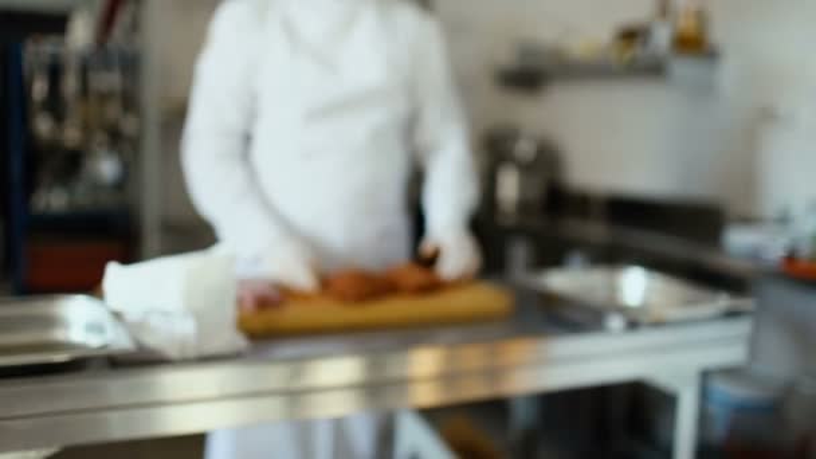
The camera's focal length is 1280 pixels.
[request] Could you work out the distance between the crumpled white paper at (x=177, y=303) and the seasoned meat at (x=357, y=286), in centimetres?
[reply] 40.5 centimetres
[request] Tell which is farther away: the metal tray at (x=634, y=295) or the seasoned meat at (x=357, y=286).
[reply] the metal tray
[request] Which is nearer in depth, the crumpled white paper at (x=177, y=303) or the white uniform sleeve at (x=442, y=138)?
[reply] the crumpled white paper
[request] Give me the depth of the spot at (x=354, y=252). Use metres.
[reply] 2.687 metres
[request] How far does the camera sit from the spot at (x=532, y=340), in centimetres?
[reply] 235.9 centimetres
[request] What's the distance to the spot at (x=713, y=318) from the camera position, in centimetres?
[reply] 256.5 centimetres
